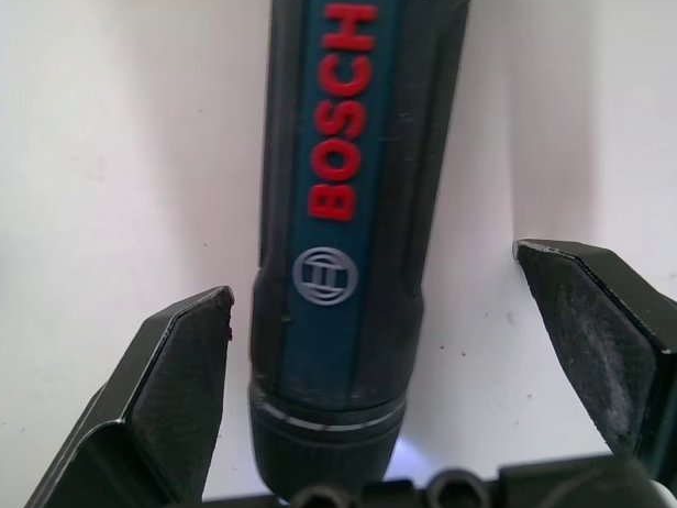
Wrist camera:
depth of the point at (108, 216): 11.5 centimetres.
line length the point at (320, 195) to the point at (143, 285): 7.1 centimetres.
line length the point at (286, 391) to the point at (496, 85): 7.8 centimetres.
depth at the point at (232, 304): 10.5 centimetres.
